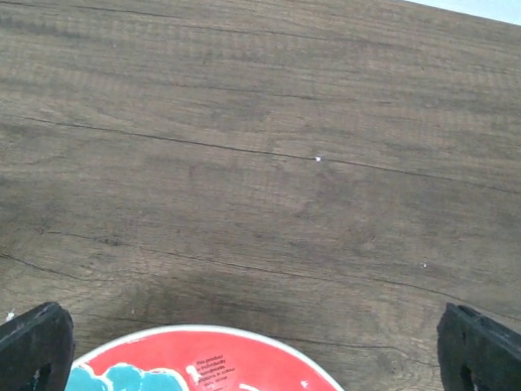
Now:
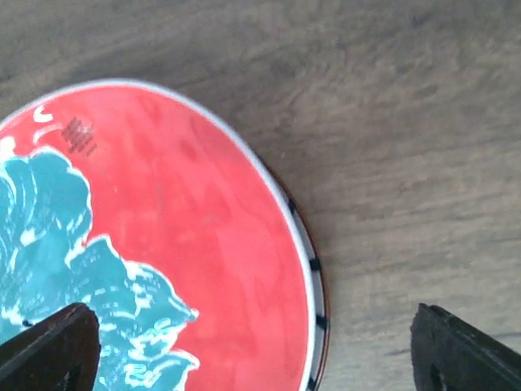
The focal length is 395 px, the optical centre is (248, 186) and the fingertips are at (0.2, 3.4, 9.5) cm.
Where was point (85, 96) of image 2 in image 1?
[238, 341]
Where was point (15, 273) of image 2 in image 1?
out of view
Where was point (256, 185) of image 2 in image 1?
out of view
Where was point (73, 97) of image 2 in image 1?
[226, 338]
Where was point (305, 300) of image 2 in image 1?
out of view
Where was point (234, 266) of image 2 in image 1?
out of view
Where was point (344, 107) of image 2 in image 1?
out of view
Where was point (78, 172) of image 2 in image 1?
out of view
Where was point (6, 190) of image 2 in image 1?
out of view
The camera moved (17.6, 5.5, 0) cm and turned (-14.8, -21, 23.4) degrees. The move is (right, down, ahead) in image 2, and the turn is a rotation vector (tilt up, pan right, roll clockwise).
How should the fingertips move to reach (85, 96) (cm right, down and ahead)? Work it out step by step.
Same point in image 1: (238, 341)
Lens distortion: small
Corrected for the turn = (238, 341) rotated by (14.8, 21, -23.4) degrees = (426, 203)
Parallax in x = 426 - 85 = 341 px
Pixels from centre = 426 - 248 = 178 px
Depth = (focal length * move right - pixels from centre * move ahead) / parallax = (395 * 17.6 - 178 * 0) / 341 = (6952 - 0) / 341 = 6952 / 341 = 20.4 cm
Right of the camera = (x - centre x) * depth / focal length = (85 - 248) * 20.4 / 395 = -8.4 cm
Down from the camera = (y - centre y) * depth / focal length = (96 - 186) * 20.4 / 395 = -4.6 cm
Offset = (right, down, depth) - fingertips = (-8.4, -4.6, 20.4) - (0.2, 3.4, 9.5) = (-8.6, -8.0, 10.9) cm
Between the fingers? no
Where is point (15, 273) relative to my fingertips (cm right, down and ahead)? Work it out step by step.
Same point in image 1: out of view, so can't triangulate
Depth by eye ~ 22.4 cm
Right of the camera ~ -13.4 cm
Down from the camera ~ 5.0 cm
Offset = (right, down, depth) - fingertips = (-13.4, 5.0, 22.4) - (0.2, 3.4, 9.5) = (-13.6, 1.6, 12.9) cm
Between the fingers? no
